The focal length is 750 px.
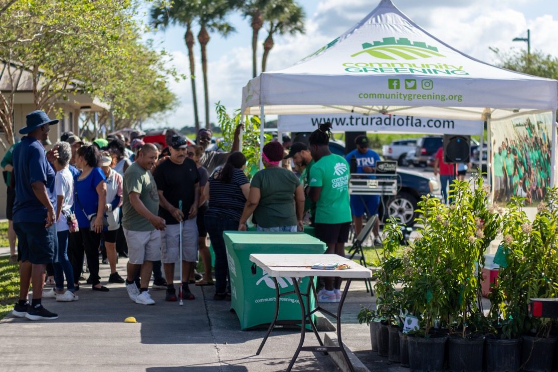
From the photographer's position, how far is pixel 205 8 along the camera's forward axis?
148 feet

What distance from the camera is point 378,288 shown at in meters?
6.37

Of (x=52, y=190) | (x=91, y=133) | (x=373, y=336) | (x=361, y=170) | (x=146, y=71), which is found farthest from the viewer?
(x=91, y=133)

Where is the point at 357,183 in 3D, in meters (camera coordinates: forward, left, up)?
(12.17, -1.27, 0.04)

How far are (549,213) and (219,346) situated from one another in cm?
307

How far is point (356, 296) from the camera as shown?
932cm

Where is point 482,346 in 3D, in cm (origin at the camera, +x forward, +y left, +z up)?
(587, -159, -125)

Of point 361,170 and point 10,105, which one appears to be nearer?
point 361,170

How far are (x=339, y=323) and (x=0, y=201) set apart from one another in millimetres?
16682

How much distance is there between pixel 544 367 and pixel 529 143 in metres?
5.79

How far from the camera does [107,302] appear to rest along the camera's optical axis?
28.5 ft

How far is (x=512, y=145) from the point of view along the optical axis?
37.3ft

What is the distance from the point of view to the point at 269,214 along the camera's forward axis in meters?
8.40

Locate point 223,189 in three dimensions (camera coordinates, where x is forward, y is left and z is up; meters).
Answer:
(8.79, 0.65, -0.04)

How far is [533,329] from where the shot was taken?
605cm

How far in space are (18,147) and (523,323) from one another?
5024 mm

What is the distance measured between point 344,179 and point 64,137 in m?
4.44

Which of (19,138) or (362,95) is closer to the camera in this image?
(362,95)

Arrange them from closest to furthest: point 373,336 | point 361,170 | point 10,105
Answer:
point 373,336
point 361,170
point 10,105

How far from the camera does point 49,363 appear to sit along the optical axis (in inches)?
239

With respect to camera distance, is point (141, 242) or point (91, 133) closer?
point (141, 242)

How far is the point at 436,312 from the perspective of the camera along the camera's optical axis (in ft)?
19.1

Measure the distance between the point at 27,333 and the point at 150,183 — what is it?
2.21 metres
